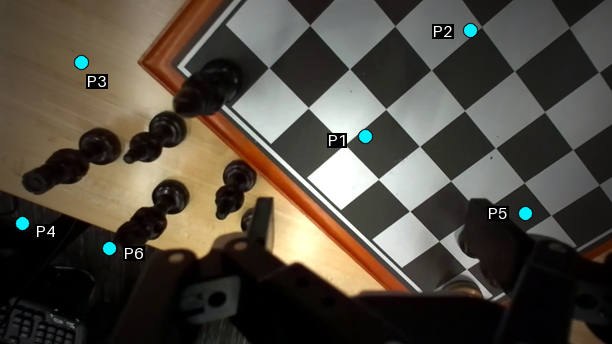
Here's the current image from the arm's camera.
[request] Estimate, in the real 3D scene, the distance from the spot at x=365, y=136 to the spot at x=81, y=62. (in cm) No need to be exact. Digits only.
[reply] 22
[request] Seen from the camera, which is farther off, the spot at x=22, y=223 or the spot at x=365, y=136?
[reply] spot at x=22, y=223
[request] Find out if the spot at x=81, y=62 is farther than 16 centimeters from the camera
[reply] Yep.
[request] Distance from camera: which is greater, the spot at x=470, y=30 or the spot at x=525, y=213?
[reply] spot at x=525, y=213
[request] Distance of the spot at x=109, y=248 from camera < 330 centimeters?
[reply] Yep.
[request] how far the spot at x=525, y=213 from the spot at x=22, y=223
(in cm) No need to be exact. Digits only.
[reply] 197
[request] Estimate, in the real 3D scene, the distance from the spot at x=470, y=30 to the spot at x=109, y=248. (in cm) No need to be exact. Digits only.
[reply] 173
